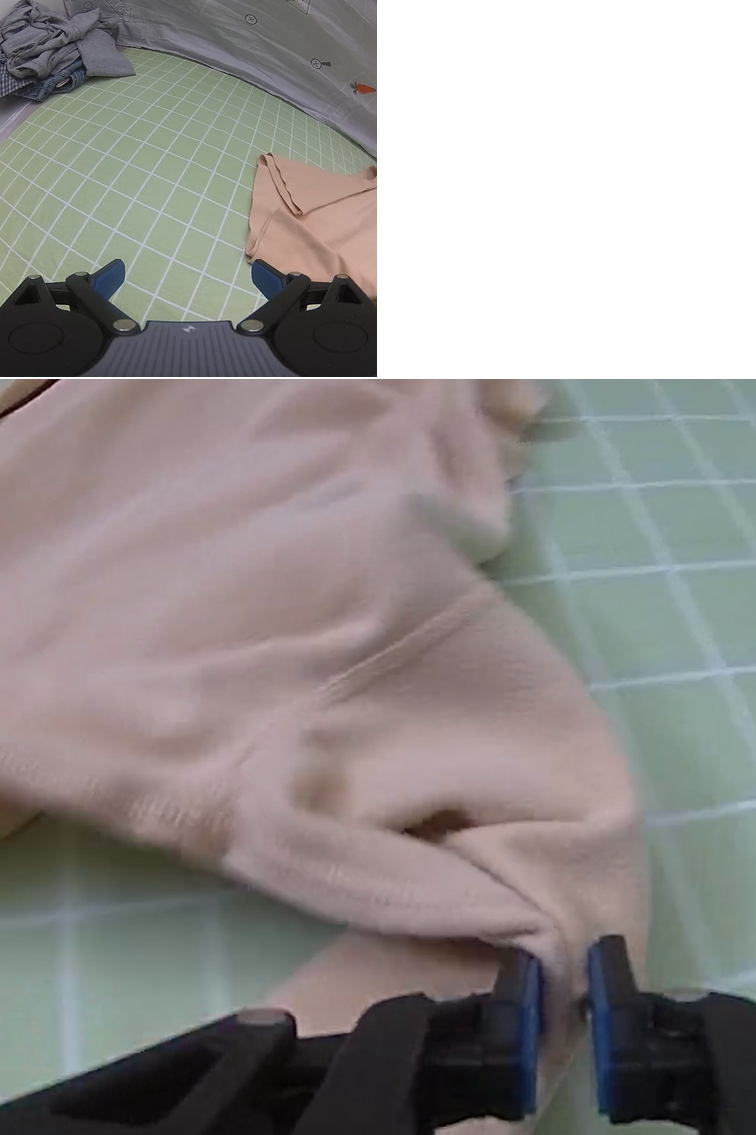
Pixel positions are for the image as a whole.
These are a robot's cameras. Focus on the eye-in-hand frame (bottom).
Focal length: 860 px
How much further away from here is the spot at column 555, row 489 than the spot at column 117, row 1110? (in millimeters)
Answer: 222
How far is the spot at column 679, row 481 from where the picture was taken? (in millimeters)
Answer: 302
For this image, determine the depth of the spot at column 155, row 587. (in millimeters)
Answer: 218
